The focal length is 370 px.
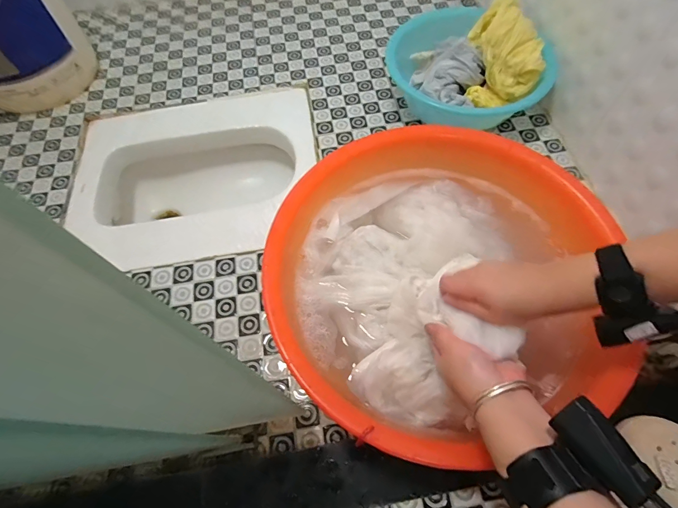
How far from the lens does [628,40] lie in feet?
1.814

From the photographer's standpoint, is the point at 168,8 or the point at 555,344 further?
the point at 168,8

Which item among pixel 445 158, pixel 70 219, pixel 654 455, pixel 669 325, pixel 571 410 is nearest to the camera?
pixel 571 410

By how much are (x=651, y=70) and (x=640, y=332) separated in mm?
412

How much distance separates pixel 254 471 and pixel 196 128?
0.687 m

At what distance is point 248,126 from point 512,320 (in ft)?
2.195

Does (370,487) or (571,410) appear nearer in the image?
(571,410)

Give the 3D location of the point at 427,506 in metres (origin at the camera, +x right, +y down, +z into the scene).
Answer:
(0.110, 0.313, 0.457)

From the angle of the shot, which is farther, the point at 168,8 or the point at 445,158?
the point at 168,8

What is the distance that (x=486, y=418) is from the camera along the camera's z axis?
1.069 ft

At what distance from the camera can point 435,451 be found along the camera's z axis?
37.9cm

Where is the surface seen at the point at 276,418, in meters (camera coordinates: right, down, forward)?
(-0.089, 0.233, 0.522)

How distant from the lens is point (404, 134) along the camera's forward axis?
58.9 cm

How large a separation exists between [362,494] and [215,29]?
3.501 feet

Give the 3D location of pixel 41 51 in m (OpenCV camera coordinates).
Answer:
(-0.619, -0.422, 0.765)

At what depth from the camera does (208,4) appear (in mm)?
992

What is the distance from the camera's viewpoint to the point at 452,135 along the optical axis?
596mm

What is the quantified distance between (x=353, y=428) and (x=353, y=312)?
0.165m

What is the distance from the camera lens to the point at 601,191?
0.659 metres

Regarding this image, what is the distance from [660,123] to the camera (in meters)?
0.541

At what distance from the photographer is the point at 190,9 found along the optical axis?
0.982 meters

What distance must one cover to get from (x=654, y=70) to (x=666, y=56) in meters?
0.025

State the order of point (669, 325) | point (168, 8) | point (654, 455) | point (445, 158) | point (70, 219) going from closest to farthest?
point (669, 325), point (654, 455), point (445, 158), point (70, 219), point (168, 8)
